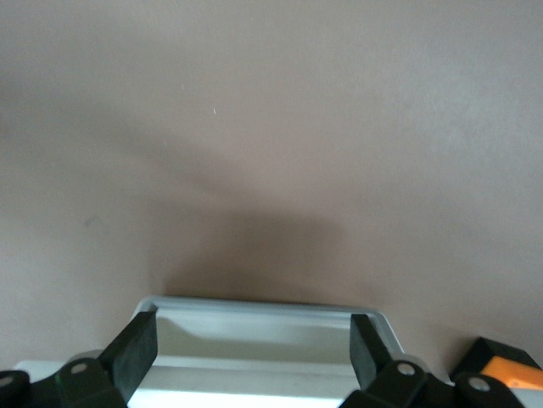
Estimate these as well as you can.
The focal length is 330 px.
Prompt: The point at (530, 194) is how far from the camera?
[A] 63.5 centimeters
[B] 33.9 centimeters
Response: [B]

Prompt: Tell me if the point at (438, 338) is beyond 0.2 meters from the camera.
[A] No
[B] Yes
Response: [B]

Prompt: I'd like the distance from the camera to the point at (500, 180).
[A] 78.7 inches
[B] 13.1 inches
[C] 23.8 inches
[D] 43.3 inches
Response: [B]

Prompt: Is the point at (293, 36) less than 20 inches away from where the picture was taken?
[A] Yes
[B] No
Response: [A]

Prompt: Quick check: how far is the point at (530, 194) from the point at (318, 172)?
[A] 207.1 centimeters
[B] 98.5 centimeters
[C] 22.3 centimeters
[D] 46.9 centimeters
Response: [C]

